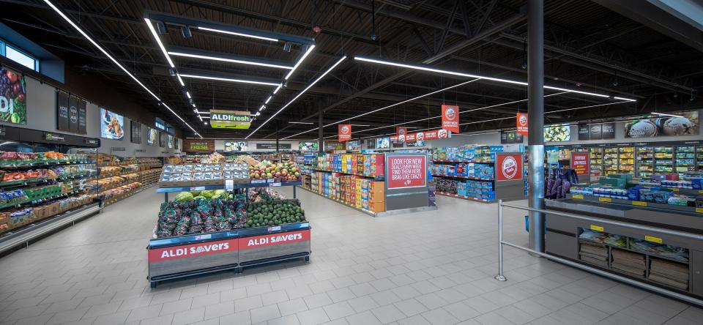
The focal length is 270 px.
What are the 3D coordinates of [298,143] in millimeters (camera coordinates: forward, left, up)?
(38000, 7606, 2780)

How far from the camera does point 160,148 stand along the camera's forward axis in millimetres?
19984

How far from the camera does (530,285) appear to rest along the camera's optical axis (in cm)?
336

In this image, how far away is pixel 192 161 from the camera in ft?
56.4

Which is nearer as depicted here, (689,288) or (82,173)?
(689,288)

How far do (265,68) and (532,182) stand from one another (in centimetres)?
988

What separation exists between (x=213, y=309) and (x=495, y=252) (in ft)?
14.0

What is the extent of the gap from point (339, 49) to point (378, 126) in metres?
16.5

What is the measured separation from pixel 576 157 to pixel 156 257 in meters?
15.8

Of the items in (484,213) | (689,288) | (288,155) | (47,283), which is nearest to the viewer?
(689,288)

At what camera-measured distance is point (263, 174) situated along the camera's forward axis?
4434 millimetres

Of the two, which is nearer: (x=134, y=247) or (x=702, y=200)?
(x=702, y=200)

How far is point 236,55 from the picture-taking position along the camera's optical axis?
5.74 m

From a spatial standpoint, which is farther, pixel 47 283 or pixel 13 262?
pixel 13 262

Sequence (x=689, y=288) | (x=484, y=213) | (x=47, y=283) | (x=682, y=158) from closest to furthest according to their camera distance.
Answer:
(x=689, y=288) < (x=47, y=283) < (x=484, y=213) < (x=682, y=158)

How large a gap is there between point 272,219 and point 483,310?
297 centimetres

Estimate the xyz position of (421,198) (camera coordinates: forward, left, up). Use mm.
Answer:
(8156, -2150, -1115)

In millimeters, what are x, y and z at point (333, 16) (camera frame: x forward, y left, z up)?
(6445, 436, 3550)

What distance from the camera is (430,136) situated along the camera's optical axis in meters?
17.8

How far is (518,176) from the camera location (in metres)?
9.88

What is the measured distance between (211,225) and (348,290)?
2.10 metres

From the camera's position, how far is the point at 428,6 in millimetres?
5895

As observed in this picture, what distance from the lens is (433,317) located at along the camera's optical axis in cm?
270
